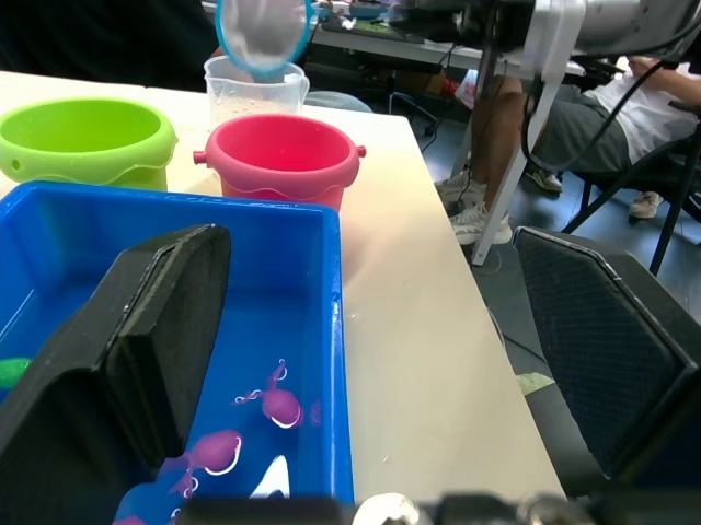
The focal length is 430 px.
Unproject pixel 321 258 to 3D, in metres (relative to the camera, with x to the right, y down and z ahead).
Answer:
(-0.017, -0.002, 0.257)

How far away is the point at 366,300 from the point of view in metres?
0.34

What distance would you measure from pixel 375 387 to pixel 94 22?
94.3cm

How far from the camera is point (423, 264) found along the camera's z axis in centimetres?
38.8

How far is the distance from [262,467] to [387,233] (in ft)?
0.85

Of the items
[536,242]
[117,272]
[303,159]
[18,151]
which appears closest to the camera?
[117,272]

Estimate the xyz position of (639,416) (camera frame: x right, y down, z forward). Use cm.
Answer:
(4.2, 2.3, 6.2)

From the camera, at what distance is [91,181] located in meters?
0.28

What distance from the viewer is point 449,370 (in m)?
0.29

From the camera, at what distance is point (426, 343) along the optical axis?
12.14 inches

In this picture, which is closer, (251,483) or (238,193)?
(251,483)

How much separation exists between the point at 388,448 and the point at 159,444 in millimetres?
192

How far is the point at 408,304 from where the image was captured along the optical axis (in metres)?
0.34

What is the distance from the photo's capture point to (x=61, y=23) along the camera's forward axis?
83.2 centimetres

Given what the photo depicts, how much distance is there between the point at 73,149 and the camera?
0.34 metres

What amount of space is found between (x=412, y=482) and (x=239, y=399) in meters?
0.10

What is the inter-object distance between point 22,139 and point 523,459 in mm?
393

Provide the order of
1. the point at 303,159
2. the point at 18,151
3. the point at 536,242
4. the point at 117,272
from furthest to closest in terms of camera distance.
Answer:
the point at 303,159 > the point at 18,151 > the point at 536,242 > the point at 117,272

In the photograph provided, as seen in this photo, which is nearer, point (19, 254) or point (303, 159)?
point (19, 254)

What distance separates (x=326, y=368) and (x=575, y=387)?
12.7 cm

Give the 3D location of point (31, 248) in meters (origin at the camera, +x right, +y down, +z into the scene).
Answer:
(-0.190, -0.008, 0.254)

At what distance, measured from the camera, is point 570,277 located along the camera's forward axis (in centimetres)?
7.8

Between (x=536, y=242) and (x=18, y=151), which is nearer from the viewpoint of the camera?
(x=536, y=242)
